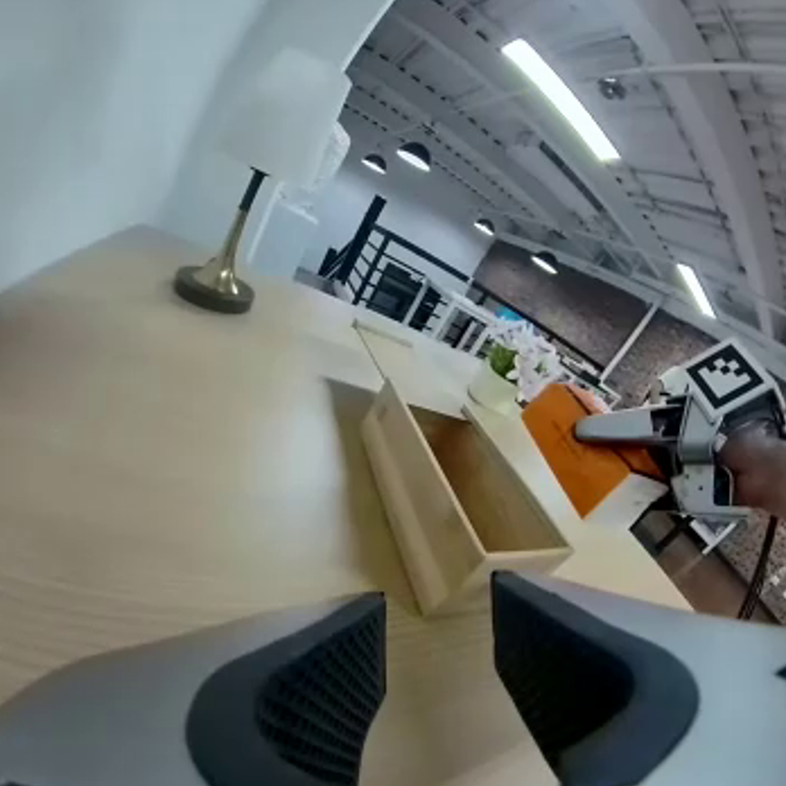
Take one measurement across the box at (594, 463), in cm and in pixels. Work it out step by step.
Actual size ~ 16.5 cm
Edge pixels: (536, 400), (640, 513)
Apparent size = sqrt((640 - 536)**2 + (513 - 400)**2) = 154 px
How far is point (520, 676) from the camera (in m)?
0.081
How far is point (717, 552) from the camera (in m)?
3.431
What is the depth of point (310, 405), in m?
0.392
